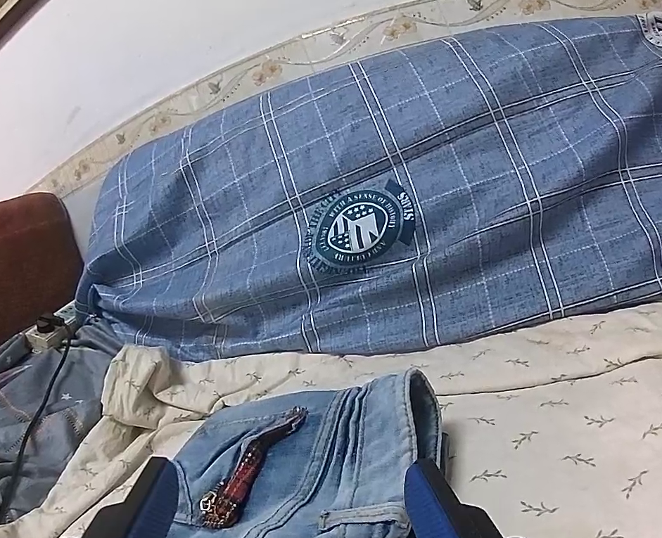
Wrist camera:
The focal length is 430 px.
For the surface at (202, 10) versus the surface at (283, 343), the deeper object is the surface at (202, 10).
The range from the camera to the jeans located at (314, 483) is 26.5 centimetres.
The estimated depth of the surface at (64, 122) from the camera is 103.8 centimetres.
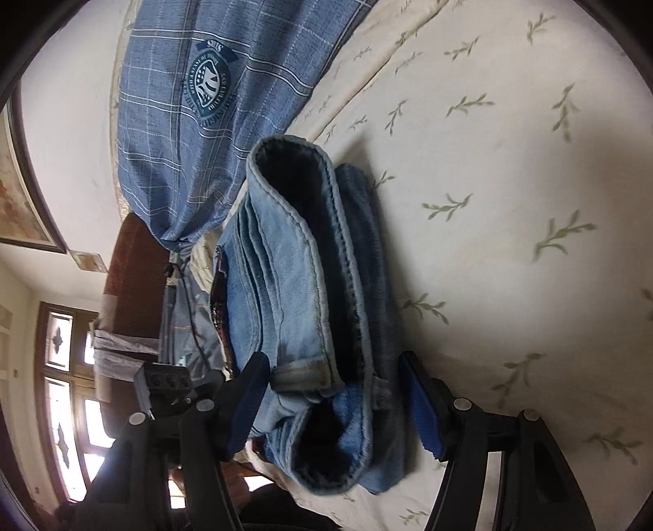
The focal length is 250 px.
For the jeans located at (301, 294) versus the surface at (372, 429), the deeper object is the jeans located at (301, 294).
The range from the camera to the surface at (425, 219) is 11.0 centimetres.
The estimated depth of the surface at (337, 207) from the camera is 12.2 centimetres.
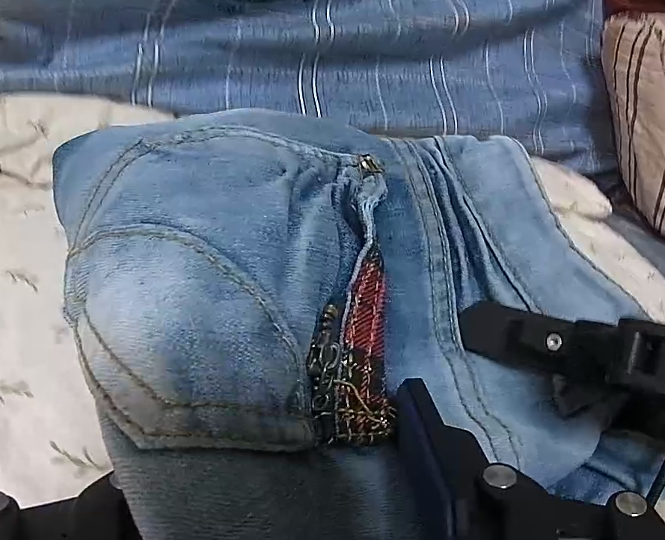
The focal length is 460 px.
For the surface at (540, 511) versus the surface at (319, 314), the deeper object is the surface at (319, 314).
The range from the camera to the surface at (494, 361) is 14.4 centimetres.
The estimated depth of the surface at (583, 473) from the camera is 12.6 centimetres.
